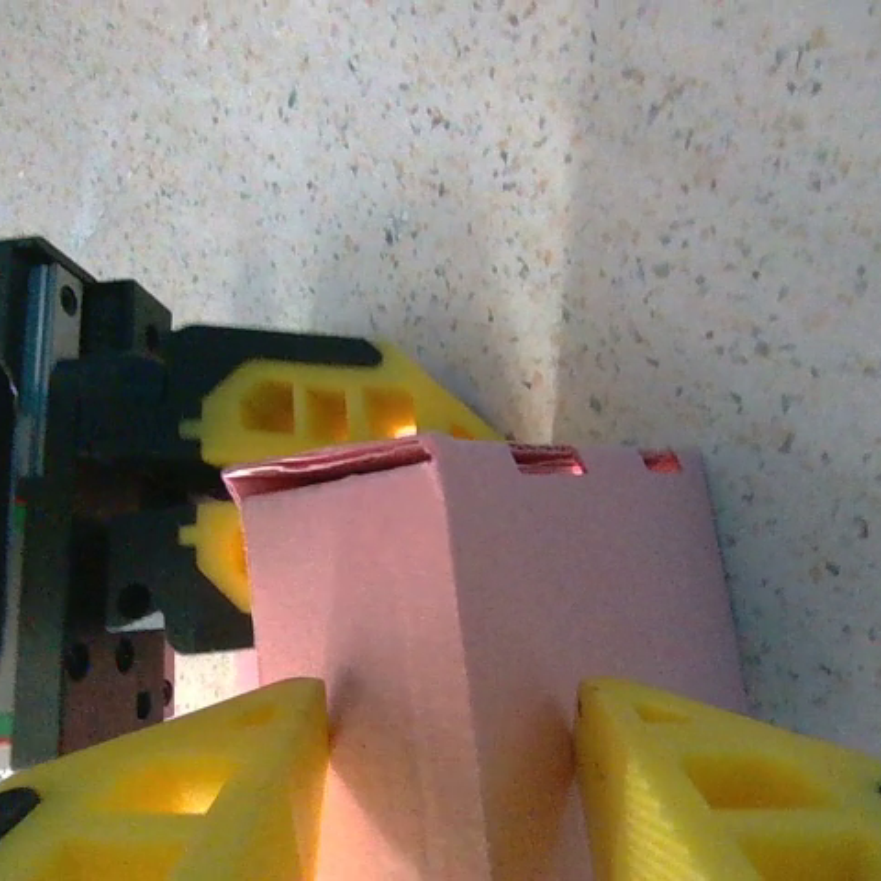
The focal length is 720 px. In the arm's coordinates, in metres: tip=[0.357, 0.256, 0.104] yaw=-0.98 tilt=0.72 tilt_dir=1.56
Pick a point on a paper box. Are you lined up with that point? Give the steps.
Paper box: pixel (476, 588)
Going straight down, the gripper lands at: (452, 714)
Gap right in the picture ≈ 0.006 m
Gap up in the picture ≈ 0.019 m
Picture right, in the arm's axes = (cos(yaw), sin(yaw)) = (cos(-0.98), sin(-0.98)) = (0.557, -0.830)
Picture up, in the arm's axes = (-sin(yaw), cos(yaw)) = (0.830, 0.557)
Move = gap right * picture right + gap up * picture up = 0.006 * (0.557, -0.830) + 0.019 * (0.830, 0.557) = (0.019, 0.006) m
Goal = tip + move = (0.357, 0.256) + (0.019, 0.006) = (0.376, 0.262) m
Length of the move = sqrt(0.019^2 + 0.006^2) = 0.01992 m
Lined up (within 0.02 m)? 0.01992 < 0.02, so yes
